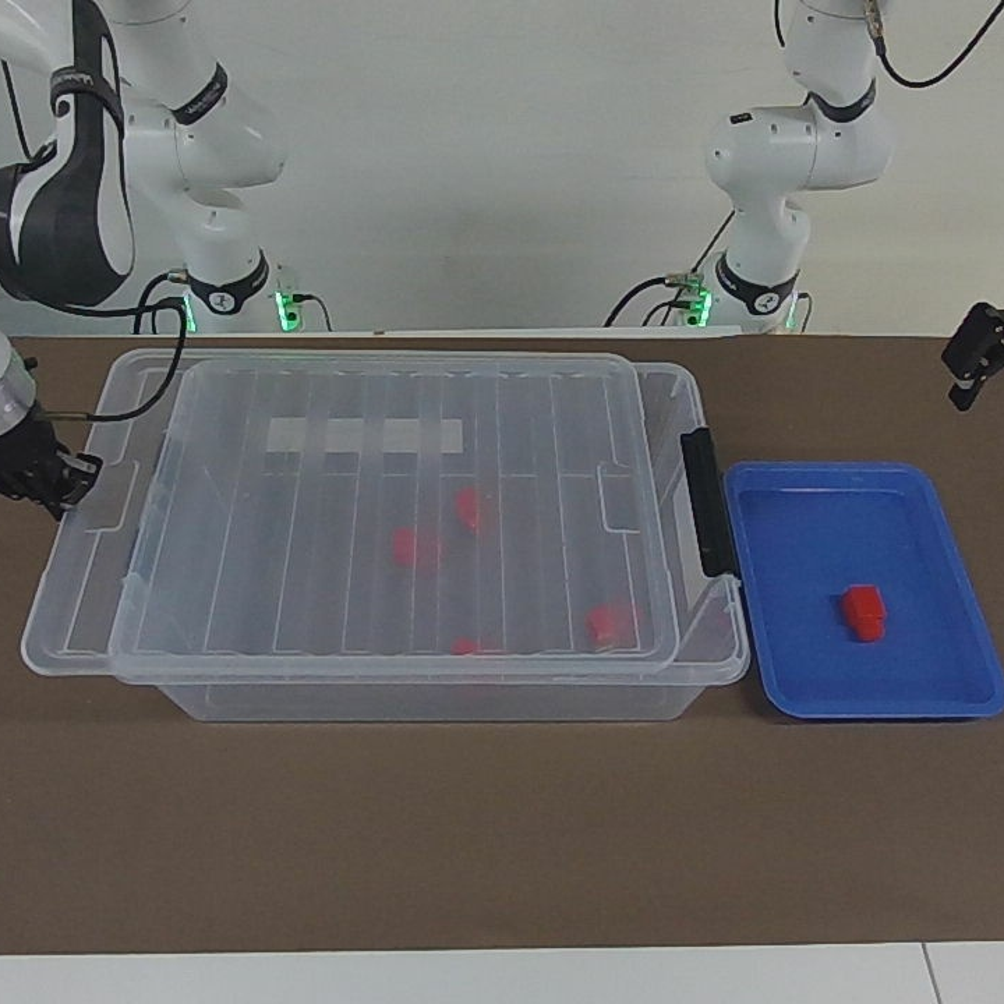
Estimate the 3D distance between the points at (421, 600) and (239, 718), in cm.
27.0
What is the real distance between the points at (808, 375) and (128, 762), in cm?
99.0
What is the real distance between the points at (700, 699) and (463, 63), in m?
1.218
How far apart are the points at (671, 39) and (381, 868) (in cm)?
143.7
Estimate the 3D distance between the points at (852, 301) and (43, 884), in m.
1.970
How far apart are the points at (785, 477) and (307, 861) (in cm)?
71.2
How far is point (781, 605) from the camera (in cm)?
98.9
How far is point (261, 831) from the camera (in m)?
0.841
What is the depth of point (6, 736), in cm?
89.0
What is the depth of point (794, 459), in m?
1.127
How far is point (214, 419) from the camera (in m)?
0.918
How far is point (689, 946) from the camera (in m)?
0.787
